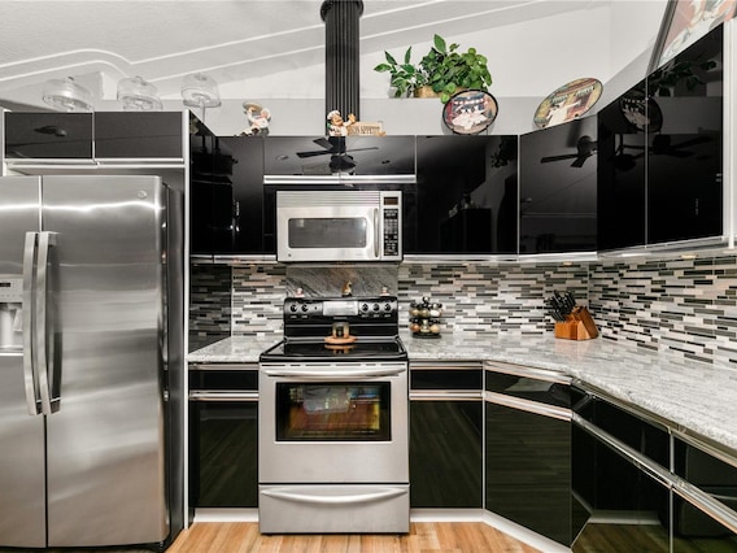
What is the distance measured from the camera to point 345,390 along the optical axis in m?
2.03

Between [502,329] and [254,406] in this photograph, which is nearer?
[254,406]

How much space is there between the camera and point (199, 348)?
7.25 ft

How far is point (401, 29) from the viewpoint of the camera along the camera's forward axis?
8.77ft

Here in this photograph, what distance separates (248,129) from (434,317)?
170 cm

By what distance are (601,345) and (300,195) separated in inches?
75.0

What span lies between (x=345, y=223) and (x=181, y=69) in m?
1.67

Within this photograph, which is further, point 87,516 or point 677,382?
point 87,516

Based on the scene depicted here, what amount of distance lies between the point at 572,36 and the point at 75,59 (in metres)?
3.30

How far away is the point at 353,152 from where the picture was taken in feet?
7.69

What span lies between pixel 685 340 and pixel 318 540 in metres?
2.02

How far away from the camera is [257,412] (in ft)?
6.71

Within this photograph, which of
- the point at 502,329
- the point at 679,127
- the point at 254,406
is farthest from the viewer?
the point at 502,329

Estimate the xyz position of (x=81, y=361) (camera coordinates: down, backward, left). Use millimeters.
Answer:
(385, -1806, 1303)

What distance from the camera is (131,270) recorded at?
1830mm

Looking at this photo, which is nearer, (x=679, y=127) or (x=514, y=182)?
(x=679, y=127)

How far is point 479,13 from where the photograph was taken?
2.66 meters

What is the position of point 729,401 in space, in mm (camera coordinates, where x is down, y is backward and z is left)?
(391, -1257, -1129)

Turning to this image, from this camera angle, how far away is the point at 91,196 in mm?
1817

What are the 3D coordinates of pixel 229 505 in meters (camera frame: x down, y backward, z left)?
(1.19, -2.07, 0.72)

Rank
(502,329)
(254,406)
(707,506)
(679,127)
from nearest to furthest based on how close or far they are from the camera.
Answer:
(707,506) < (679,127) < (254,406) < (502,329)

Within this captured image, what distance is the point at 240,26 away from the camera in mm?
2460

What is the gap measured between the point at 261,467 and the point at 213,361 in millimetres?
586
